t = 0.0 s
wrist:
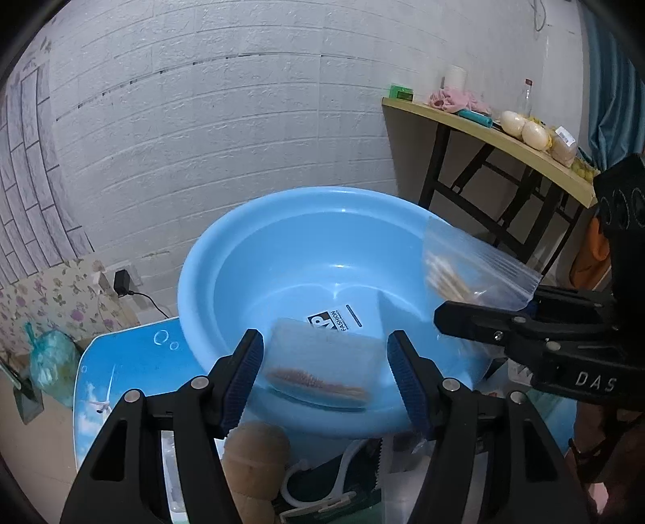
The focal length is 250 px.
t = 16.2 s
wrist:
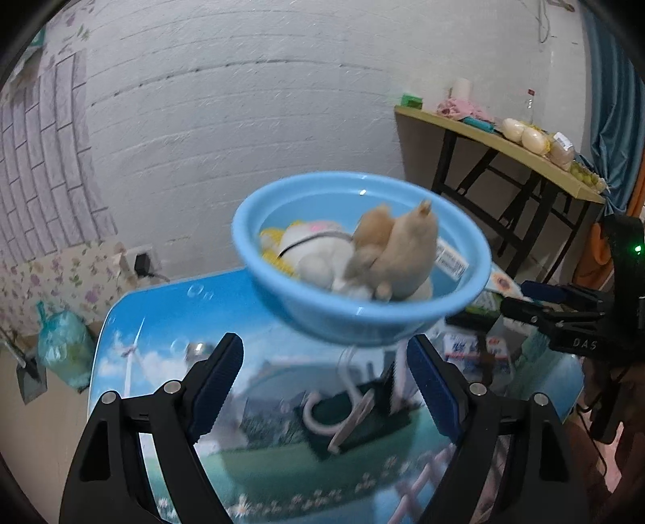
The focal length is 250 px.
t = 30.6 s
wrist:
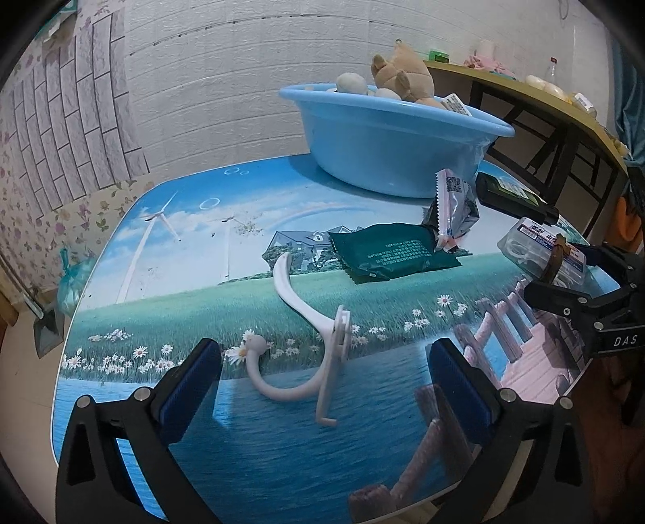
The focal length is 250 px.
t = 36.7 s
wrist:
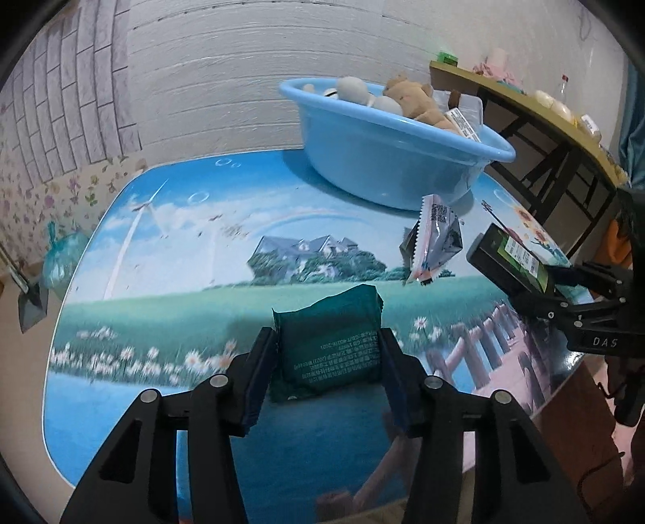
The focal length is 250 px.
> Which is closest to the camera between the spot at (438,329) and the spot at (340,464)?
the spot at (340,464)
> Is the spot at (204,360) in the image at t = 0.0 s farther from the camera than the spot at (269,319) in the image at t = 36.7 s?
no
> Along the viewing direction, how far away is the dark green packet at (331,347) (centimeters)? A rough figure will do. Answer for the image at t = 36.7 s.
about 11 cm
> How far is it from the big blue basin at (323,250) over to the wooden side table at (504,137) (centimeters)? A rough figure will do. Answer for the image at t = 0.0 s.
about 39 cm
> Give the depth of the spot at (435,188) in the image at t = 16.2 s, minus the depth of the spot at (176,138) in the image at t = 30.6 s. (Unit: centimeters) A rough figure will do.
20 cm
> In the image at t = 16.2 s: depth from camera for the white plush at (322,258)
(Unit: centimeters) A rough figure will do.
about 15 cm
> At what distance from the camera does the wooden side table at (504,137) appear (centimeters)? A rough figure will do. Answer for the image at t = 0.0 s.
about 31 cm
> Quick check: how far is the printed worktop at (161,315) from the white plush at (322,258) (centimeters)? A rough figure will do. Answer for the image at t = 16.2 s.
about 21 cm
